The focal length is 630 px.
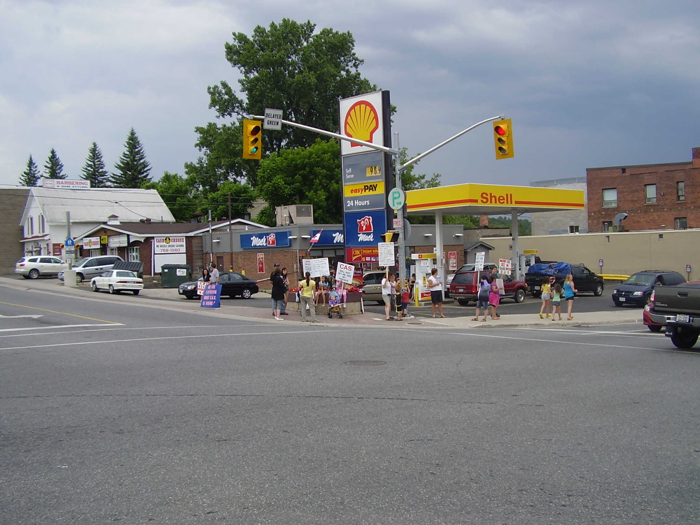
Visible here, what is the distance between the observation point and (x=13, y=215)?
67.2 metres

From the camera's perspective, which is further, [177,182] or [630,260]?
[177,182]

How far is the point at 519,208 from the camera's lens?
3612cm

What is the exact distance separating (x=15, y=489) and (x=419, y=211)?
29801 millimetres

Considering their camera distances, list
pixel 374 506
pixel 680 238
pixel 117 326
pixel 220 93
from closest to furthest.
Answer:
pixel 374 506 < pixel 117 326 < pixel 680 238 < pixel 220 93

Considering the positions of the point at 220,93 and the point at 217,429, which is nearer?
the point at 217,429

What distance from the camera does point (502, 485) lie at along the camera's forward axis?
5.57 meters

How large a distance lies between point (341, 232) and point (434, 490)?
37879 millimetres

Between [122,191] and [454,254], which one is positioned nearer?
[454,254]

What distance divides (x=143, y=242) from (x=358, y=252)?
23.7 metres

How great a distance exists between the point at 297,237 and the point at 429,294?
499 inches

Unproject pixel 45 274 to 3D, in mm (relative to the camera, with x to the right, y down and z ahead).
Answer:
(-23626, 916, 48906)

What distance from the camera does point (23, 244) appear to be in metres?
66.6

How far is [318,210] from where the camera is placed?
57.4m

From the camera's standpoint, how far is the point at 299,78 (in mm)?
63594

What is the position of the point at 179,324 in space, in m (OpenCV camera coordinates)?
(-5.70, 2.07, 21.09)

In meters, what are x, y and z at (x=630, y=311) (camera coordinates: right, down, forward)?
(11.98, 2.10, 26.91)

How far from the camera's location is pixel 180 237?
49062mm

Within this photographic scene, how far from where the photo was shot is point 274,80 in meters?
65.7

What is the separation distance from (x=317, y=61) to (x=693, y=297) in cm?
5731

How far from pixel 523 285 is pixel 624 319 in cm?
955

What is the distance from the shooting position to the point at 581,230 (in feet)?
229

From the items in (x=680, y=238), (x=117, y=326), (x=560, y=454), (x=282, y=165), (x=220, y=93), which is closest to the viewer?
(x=560, y=454)
